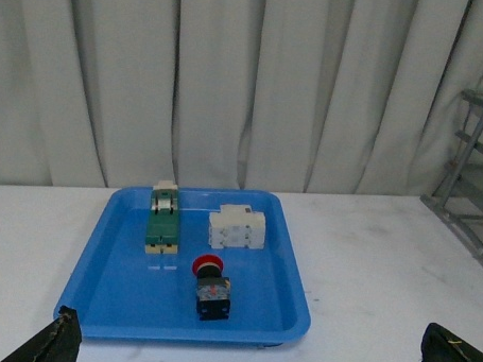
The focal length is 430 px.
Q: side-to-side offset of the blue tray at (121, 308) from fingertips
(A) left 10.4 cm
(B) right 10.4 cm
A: A
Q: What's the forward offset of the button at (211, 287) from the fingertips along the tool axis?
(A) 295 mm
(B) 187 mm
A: A
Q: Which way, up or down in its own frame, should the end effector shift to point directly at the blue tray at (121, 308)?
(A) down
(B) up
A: A
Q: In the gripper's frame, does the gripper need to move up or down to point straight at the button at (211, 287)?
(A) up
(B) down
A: B
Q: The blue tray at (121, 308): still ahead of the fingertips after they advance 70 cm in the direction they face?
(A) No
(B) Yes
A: A
